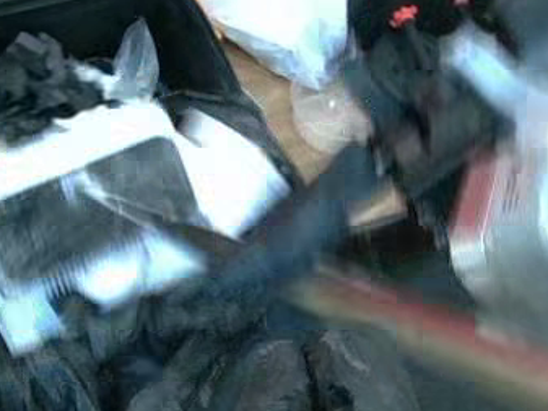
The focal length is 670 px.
Q: Give an estimate of the distance between the spot at (x=145, y=111) and the bag at (x=73, y=382).
A: 33.6 cm
Q: which is deeper the spot at (x=378, y=364) or the bag at (x=73, y=382)
A: The bag at (x=73, y=382)
Q: I want to know how far the spot at (x=280, y=112) is from the camera.
A: 115.5 cm
